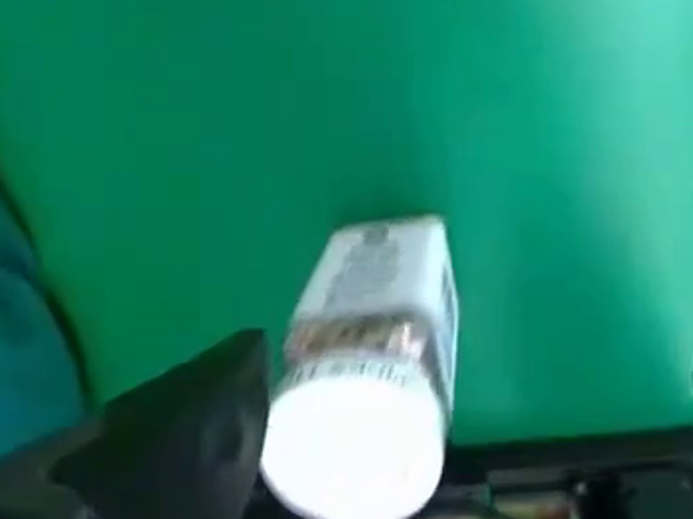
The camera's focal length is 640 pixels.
Which is the closer of the two, the surface at (541,362) or the surface at (105,482)? Reply in plain English.
Answer:
The surface at (105,482), it seems.
Where along the depth axis is the surface at (64,105), counting from the camera in metres? Reply in plain English.
Answer:
About 0.241 m from the camera.
Depth reading at the surface at (464,91) in metres? Reply in plain English.
Answer:
0.208 m, roughly.
Please report the distance between the lens and the surface at (243,28). (Unit: metres) Reply in plain English.
Answer:
Close to 0.215 m.
Between the surface at (34,346) and the surface at (257,399), which is further from where the shot was taken? Reply in plain English.
Answer:
The surface at (34,346) is farther.
Not the pixel distance, the real one: how far is the surface at (541,362) from the surface at (464,91) in metres? Reply in plain English.
Answer:
It comes to 0.105 m.
How distant is the surface at (105,482) from the surface at (257,399) in metres? Reply in plain English.
Answer:
Straight line: 0.037 m.
